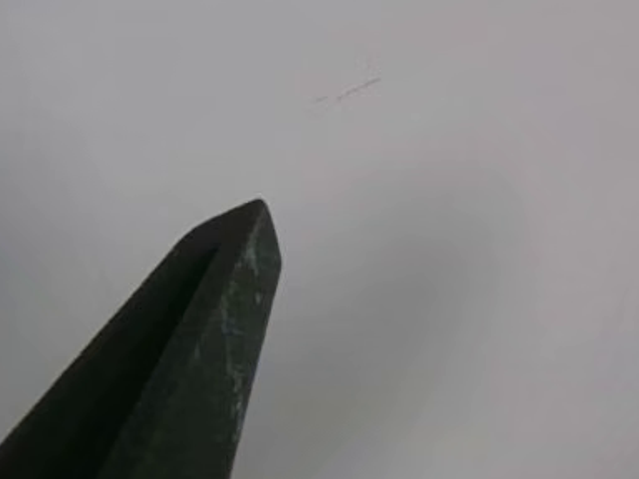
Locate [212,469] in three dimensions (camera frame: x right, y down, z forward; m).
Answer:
(-0.009, 0.021, 0.103)

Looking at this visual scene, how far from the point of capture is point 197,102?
0.267 m

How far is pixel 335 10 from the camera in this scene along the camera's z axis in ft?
0.865

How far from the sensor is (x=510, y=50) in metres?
0.255

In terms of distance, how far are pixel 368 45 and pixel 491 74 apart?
0.098 ft

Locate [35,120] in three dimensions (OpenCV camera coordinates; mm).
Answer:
(-63, -27, 273)

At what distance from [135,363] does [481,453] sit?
0.533 ft

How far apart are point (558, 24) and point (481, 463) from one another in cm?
10.6

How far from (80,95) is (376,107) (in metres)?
0.068

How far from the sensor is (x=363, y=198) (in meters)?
0.257

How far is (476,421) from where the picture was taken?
9.69 inches

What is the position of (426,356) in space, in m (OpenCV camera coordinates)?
(0.025, 0.027, 0.250)

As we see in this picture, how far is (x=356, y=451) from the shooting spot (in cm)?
25.0

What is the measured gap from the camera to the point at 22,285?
0.880ft

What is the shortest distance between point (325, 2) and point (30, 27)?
68mm

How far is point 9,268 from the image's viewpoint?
0.269 m

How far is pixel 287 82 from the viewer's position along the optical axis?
263 millimetres
